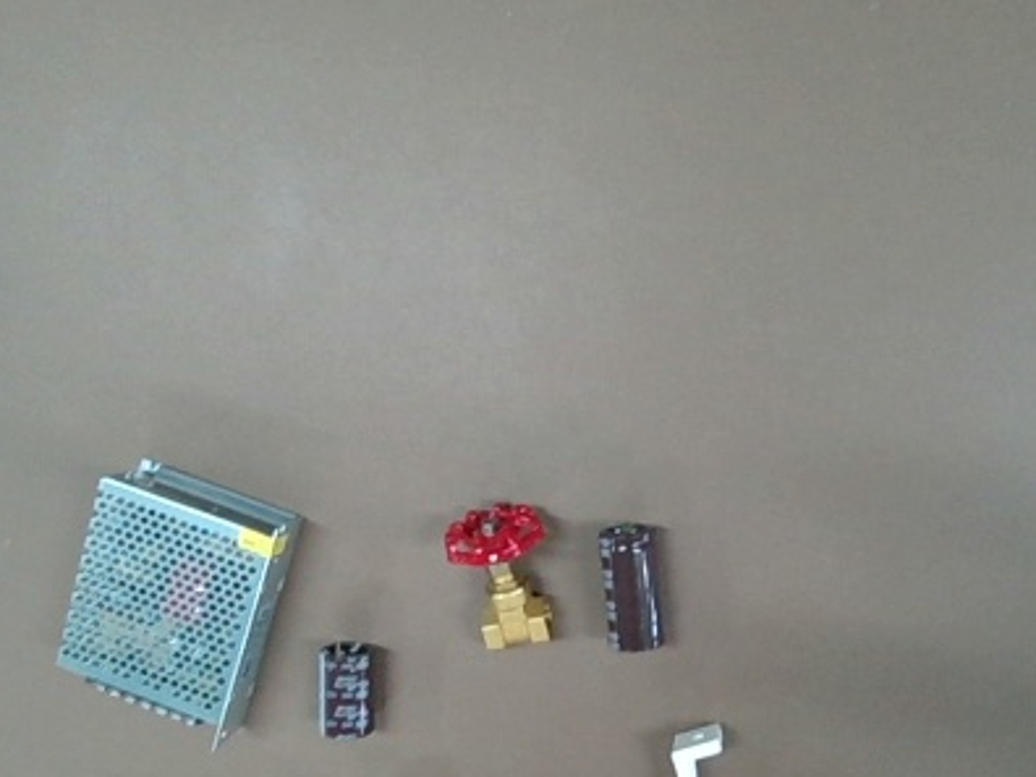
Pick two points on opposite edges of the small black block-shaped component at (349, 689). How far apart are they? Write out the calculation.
Real size ≈ 5.0 cm
Edge pixels: (349, 642), (349, 736)
Size in the image = 736 − 642 = 94 px
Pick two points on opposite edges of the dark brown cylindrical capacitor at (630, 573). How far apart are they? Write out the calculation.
Real size ≈ 6.3 cm
Edge pixels: (628, 524), (634, 649)
Size in the image = √((634 − 628)² + (649 − 524)²) = 125 px
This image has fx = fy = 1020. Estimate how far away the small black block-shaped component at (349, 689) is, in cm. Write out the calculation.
Distance = focal length × real size ÷ size in the image = 1020 × 5.0 ÷ 94 = 54.3 cm
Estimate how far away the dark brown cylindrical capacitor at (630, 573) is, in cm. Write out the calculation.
Distance = focal length × real size ÷ size in the image = 1020 × 6.3 ÷ 125 = 51.4 cm
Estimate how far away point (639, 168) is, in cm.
50.5
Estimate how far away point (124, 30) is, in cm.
52.8
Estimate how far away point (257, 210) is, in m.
0.533
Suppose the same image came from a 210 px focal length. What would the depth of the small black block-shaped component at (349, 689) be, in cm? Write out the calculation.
Distance = focal length × real size ÷ size in the image = 210 × 5.0 ÷ 94 = 11.2 cm
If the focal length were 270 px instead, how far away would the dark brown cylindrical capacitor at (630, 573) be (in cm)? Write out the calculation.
Distance = focal length × real size ÷ size in the image = 270 × 6.3 ÷ 125 = 13.6 cm
